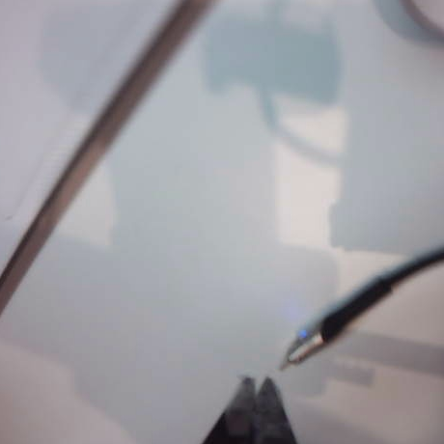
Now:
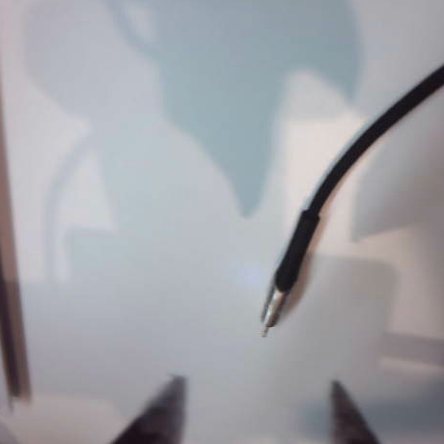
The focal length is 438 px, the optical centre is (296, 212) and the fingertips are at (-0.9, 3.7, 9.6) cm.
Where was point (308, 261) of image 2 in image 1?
[357, 318]
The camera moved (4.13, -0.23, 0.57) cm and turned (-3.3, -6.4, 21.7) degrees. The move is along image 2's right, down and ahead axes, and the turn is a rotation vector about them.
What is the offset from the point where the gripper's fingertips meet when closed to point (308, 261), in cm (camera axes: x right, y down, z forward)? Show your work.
Match in image 1: (357, 318)
Lens distortion: small
With the camera's turn undone = (357, 318) rotated by (3.3, 6.4, -21.7) degrees = (437, 255)
Parallax in x = 437 - 308 = 129 px
Pixels from centre = 437 - 296 = 141 px
Depth = (focal length · move right - pixels from centre · move ahead) / parallax = (438 · 4.13 - 141 · 0.57) / 129 = (1808.94 - 80.37) / 129 = 1728.57 / 129 = 13.4 cm
Right of the camera = (x - centre x) · depth / focal length = (308 - 296) · 13.4 / 438 = 0.4 cm
Down from the camera = (y - centre y) · depth / focal length = (261 - 212) · 13.4 / 438 = 1.5 cm
Offset = (right, down, depth) - fingertips = (0.4, 1.5, 13.4) - (-0.9, 3.7, 9.6) = (1.3, -2.2, 3.8) cm
Is that point where the fingertips would close? no
